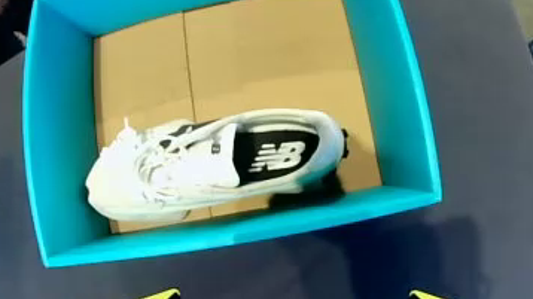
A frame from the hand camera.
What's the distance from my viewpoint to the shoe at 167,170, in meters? Approximately 0.271 m.
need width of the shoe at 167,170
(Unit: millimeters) Maybe 71 mm.
